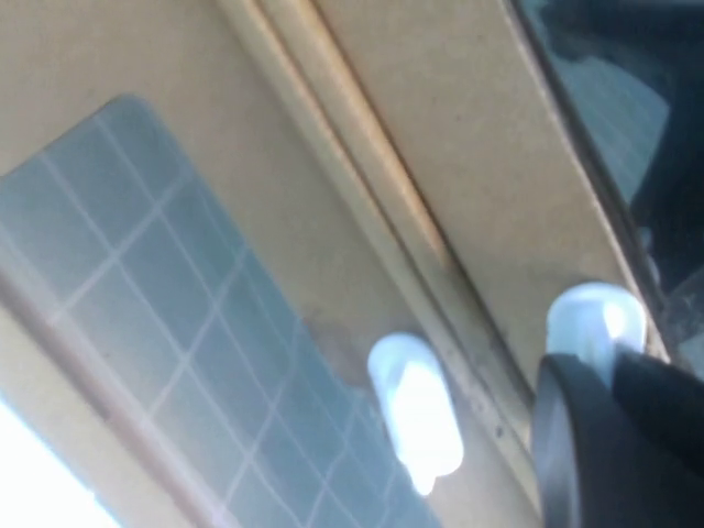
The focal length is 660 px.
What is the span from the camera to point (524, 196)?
103mm

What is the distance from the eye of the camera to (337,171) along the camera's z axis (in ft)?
0.35

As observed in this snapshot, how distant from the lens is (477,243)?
110 millimetres

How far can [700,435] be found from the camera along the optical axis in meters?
0.09

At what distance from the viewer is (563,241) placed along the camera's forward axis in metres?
0.10

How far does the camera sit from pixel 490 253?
11.0 cm

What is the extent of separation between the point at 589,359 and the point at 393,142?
47 millimetres

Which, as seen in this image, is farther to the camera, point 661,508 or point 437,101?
point 437,101

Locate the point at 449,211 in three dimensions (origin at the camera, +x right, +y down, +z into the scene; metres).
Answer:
(0.017, -0.010, 0.108)

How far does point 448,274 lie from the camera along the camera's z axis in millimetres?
114

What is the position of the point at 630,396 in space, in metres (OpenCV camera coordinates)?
(0.042, 0.018, 0.097)

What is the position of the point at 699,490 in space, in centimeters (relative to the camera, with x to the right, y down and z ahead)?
(3.8, 2.3, 7.1)

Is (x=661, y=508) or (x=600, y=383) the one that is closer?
(x=661, y=508)

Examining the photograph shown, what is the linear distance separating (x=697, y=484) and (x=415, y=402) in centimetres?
6.3

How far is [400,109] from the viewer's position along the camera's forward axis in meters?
0.10

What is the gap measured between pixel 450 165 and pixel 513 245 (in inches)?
0.68

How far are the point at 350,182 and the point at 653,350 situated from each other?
6.2 centimetres

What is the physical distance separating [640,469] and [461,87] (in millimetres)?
55

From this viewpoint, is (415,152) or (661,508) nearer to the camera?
(661,508)

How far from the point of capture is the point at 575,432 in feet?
0.29
